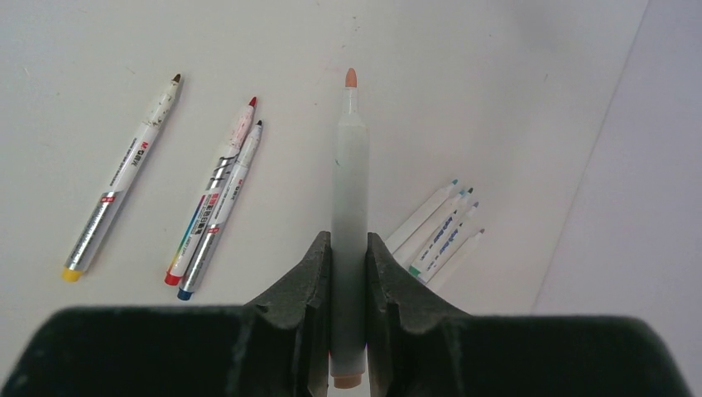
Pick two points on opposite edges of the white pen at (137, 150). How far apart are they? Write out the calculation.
Physical size ~ 13.5 cm
Edges: (68, 280), (178, 74)
Size in the image = sqrt((178 - 68)**2 + (280 - 74)**2) = 234 px
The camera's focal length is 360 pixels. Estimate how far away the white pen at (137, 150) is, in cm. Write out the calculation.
Distance = focal length * physical size / size in the image = 360 * 13.5 / 234 = 20.8 cm
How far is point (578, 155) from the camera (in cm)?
49.5
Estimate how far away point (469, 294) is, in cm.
44.2
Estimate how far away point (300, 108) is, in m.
0.256
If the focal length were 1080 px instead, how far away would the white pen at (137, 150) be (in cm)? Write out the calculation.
Distance = focal length * physical size / size in the image = 1080 * 13.5 / 234 = 62.3 cm
